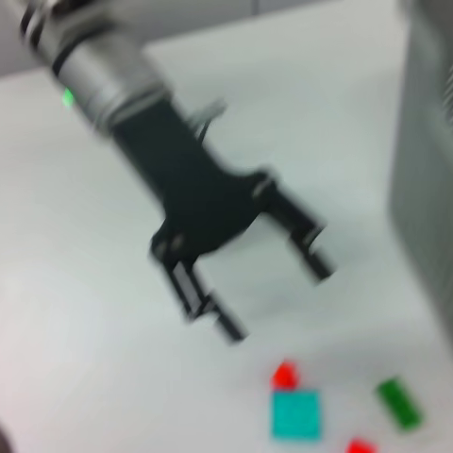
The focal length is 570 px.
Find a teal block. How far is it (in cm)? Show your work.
Pixel: (295, 410)
Edge pixels: (272, 416), (320, 416)
Apparent size = 320 - 272 = 48 px
Actual size ≈ 3.1 cm
Distance = focal length · actual size / apparent size = 570 · 3.1 / 48 = 36.8 cm
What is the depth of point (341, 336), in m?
0.408
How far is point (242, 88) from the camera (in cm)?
59.2
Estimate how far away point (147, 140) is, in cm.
30.2
